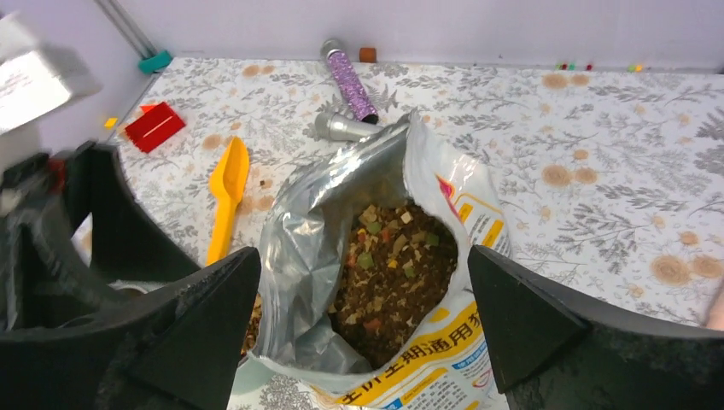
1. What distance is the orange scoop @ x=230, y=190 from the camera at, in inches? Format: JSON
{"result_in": 23.5}
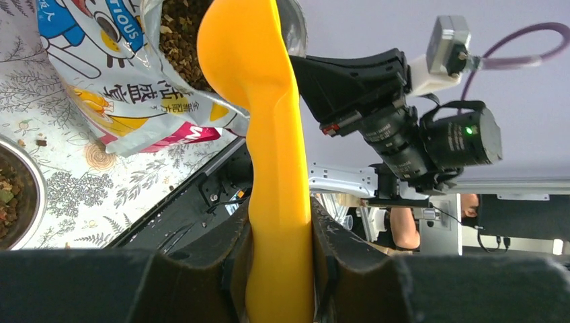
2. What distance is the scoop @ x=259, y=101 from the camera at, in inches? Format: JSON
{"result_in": 4.5}
